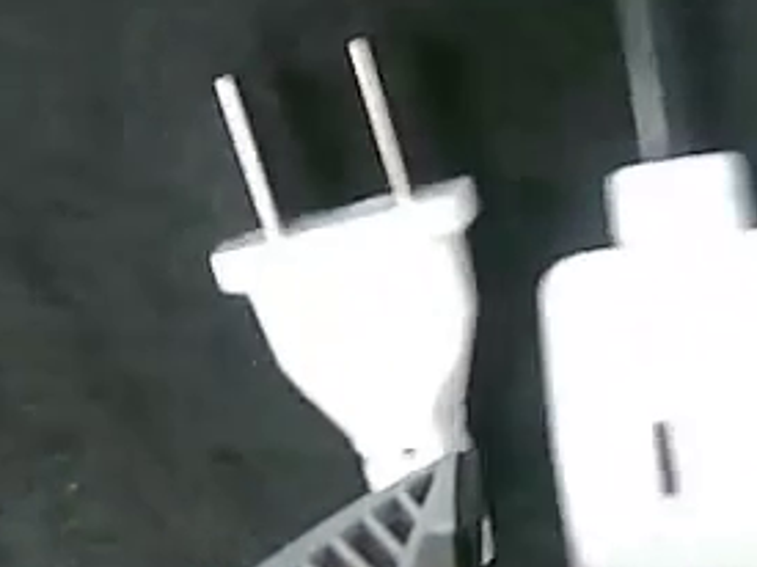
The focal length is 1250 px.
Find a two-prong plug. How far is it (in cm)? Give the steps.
Pixel: (361, 304)
Endpoints: (256, 324), (445, 182)
Span in pixels = √((445 − 256)² + (324 − 182)²) = 236 px
True span ≈ 2.3 cm
Distance from the camera = focal length × true span ÷ span in pixels = 1250 × 2.3 ÷ 236 = 12.2 cm
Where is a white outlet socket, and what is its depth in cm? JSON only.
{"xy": [730, 565], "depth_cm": 10.8}
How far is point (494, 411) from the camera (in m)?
0.132
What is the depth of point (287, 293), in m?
0.119
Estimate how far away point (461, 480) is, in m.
0.122
